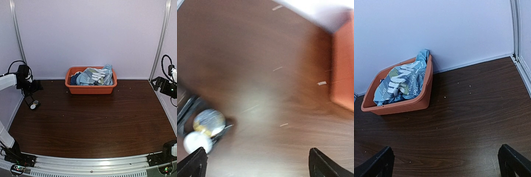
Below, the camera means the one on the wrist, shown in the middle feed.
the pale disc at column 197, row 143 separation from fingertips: 11.8 cm
